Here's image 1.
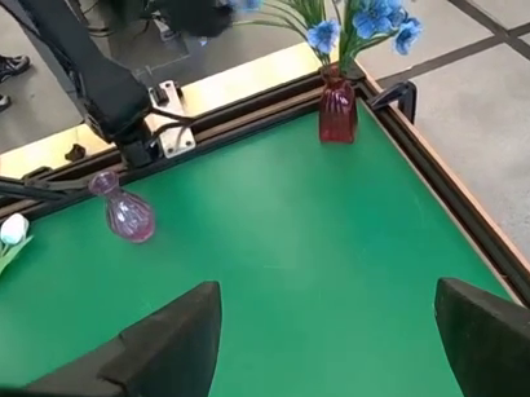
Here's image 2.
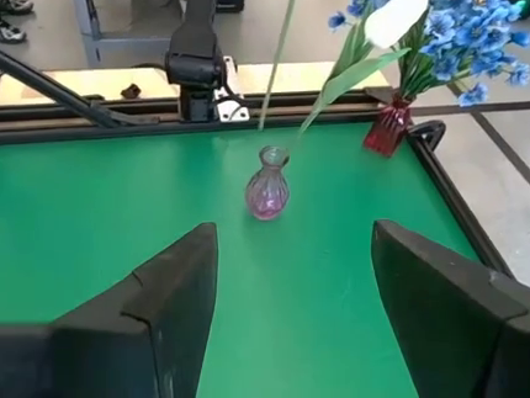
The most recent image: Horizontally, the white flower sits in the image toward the right.
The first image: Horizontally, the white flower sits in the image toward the left.
